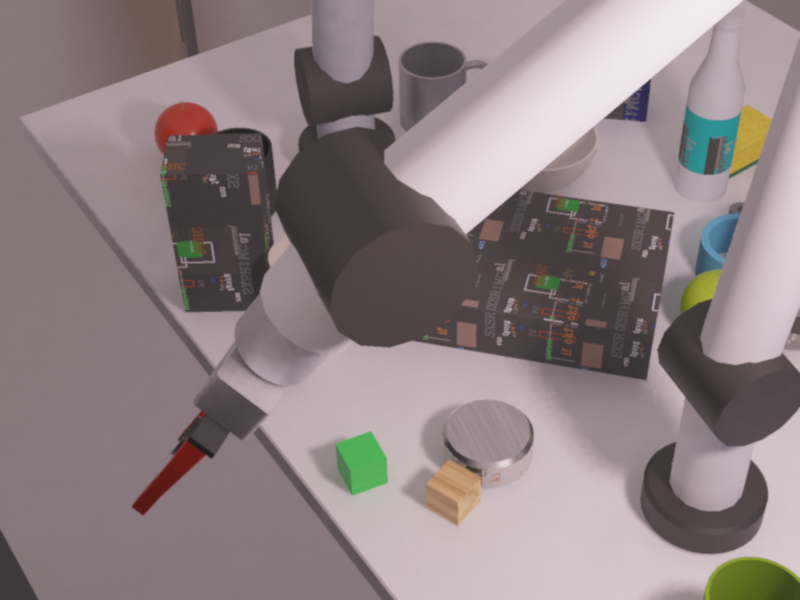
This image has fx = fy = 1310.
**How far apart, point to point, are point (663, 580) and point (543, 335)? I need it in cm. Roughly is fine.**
~28 centimeters.

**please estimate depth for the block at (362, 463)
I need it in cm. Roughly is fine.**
~118 centimeters.

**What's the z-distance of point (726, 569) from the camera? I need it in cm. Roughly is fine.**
~102 centimeters.

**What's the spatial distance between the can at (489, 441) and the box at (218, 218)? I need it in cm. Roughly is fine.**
~35 centimeters.

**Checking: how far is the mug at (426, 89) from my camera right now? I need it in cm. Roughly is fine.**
~155 centimeters.

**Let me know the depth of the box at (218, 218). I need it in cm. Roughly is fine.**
~130 centimeters.

